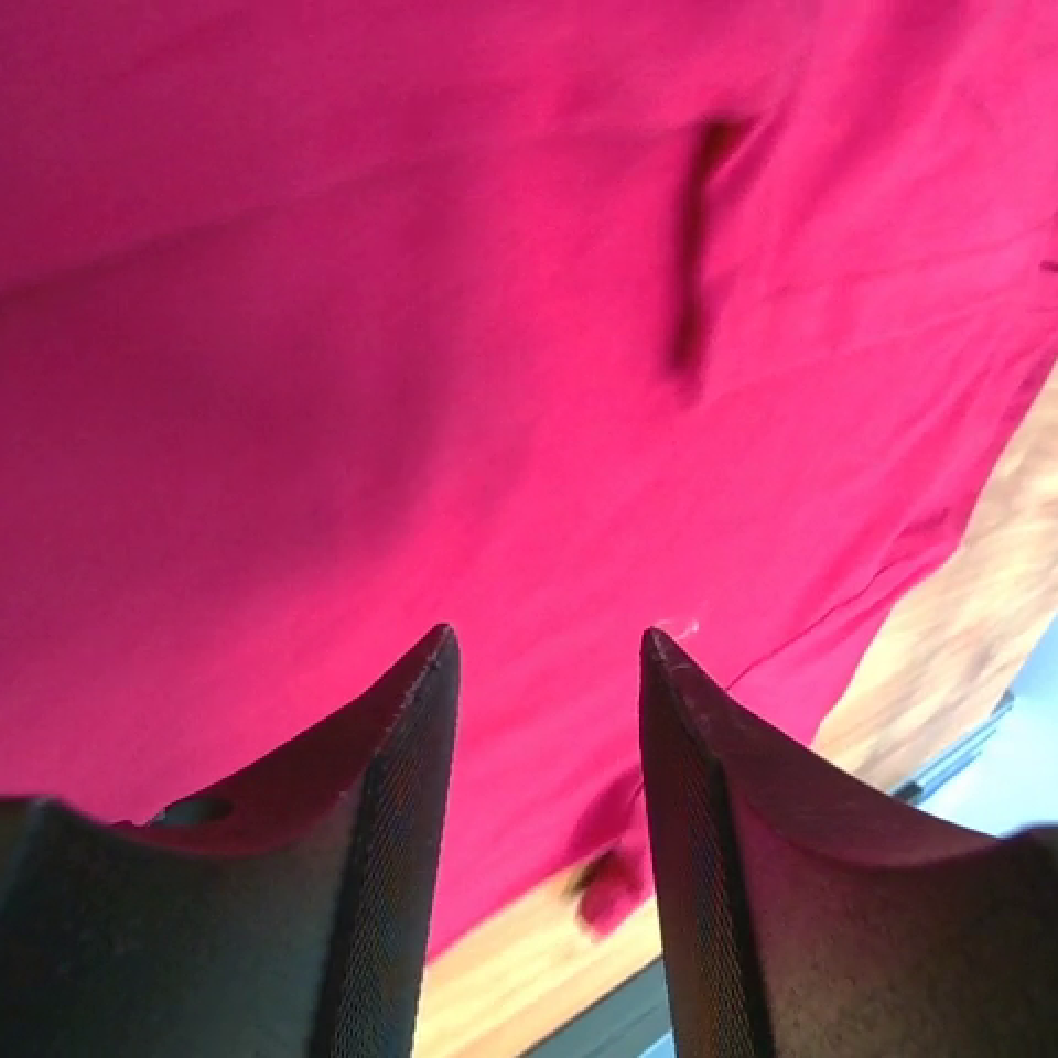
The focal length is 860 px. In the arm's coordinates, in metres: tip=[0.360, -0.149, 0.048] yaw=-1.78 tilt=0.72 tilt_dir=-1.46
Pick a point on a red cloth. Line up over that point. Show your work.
Red cloth: at (281, 336)
Going straight down, the gripper lands at: (424, 547)
Error right in the picture: about -0.022 m
Error up in the picture: about 0.052 m
Picture right, in the arm's axes = (cos(yaw), sin(yaw)) = (cos(-1.78), sin(-1.78)) = (-0.208, -0.978)
Picture up, in the arm's axes = (-sin(yaw), cos(yaw)) = (0.978, -0.208)
Move = error right * picture right + error up * picture up = -0.022 * (-0.208, -0.978) + 0.052 * (0.978, -0.208) = (0.055, 0.011) m
New position = tip + move = (0.360, -0.149) + (0.055, 0.011) = (0.415, -0.138) m
Length of the move = sqrt(0.055^2 + 0.011^2) = 0.056 m
Lined up before the move (within 0.02 m)? 0.056 >= 0.02, so no
